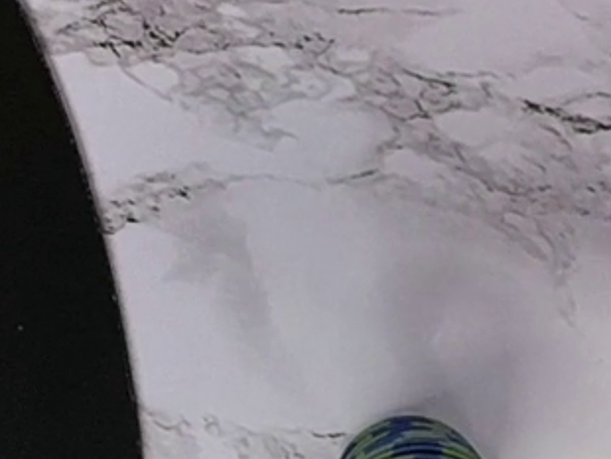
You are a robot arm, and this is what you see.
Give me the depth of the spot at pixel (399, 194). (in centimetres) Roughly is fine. About 17 centimetres
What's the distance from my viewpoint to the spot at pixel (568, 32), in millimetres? About 173 millimetres
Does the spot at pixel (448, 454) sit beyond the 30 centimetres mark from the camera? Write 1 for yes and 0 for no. 0
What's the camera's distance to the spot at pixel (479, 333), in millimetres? About 170 millimetres
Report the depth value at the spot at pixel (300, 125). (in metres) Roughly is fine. About 0.17 metres
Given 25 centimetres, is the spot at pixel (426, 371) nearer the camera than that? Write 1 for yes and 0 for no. 1
